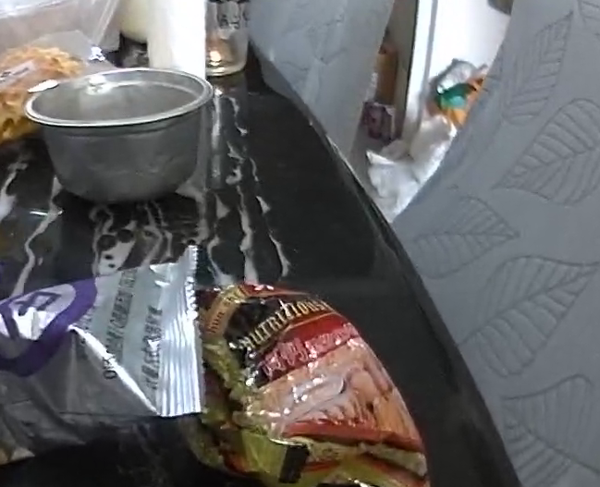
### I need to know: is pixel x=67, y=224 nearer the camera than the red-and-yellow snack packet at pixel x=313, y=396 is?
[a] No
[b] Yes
a

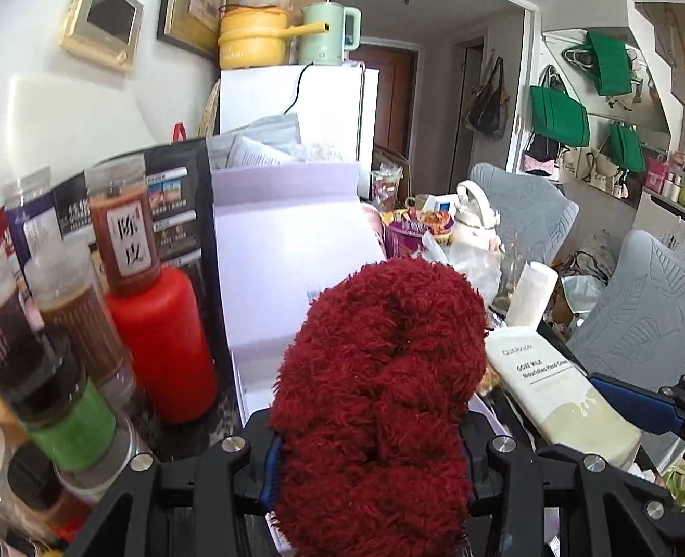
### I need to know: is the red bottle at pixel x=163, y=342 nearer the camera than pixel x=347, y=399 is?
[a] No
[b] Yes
a

